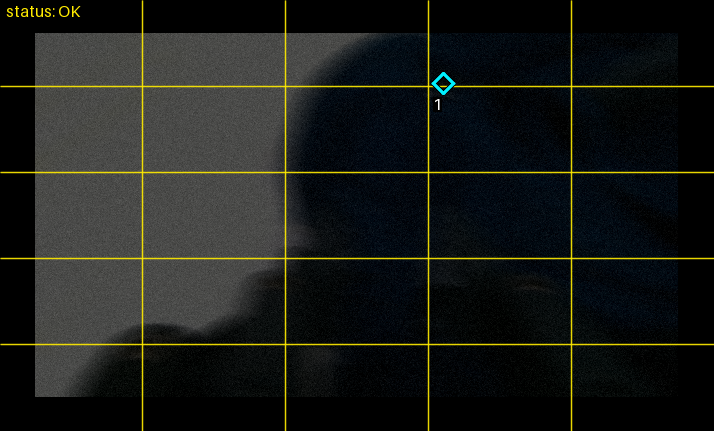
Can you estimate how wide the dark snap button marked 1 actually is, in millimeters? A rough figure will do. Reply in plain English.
About 11 millimeters, judging by the image.

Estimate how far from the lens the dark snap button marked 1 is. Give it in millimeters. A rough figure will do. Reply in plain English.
Around 100 millimeters.

